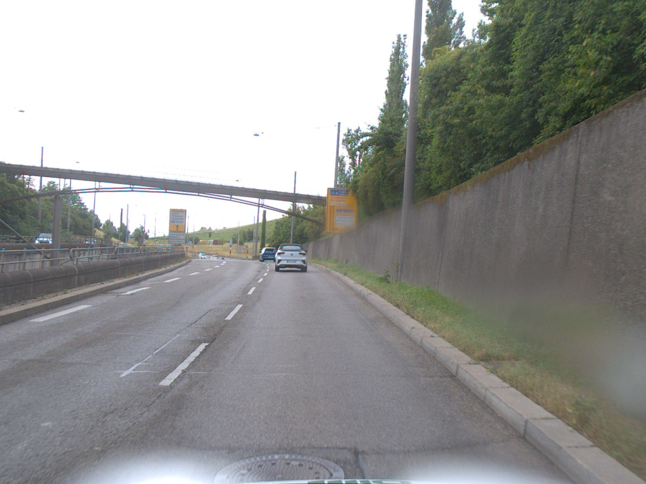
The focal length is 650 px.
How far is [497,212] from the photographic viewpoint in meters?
12.1

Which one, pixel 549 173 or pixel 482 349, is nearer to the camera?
pixel 482 349

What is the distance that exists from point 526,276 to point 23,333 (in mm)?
8015

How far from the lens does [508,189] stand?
11.5 metres

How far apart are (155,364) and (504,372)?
416 centimetres

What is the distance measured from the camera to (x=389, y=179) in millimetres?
33470

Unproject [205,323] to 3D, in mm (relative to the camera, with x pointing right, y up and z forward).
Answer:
(-2198, -1449, 12187)

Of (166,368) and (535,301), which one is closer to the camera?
(166,368)

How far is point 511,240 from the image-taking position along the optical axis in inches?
433

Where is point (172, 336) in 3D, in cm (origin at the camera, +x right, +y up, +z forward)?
(-242, -145, 1051)

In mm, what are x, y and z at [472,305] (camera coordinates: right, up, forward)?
(2832, -1159, 12346)

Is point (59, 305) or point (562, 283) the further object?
point (59, 305)

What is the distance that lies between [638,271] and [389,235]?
1907cm

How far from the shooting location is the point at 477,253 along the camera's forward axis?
42.4 feet

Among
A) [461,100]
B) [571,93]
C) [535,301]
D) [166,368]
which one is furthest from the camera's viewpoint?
[461,100]

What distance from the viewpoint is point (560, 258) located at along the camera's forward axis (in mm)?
8880

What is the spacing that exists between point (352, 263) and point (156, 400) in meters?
30.6

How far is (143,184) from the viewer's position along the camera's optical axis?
69.3 m

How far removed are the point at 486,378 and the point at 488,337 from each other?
8.22 ft

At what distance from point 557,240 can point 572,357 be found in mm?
2218

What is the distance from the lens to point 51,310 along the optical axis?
13.8 metres

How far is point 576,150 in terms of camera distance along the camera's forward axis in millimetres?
8792

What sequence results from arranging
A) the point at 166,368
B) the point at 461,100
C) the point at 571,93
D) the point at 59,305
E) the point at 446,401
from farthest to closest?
the point at 461,100 → the point at 59,305 → the point at 571,93 → the point at 166,368 → the point at 446,401
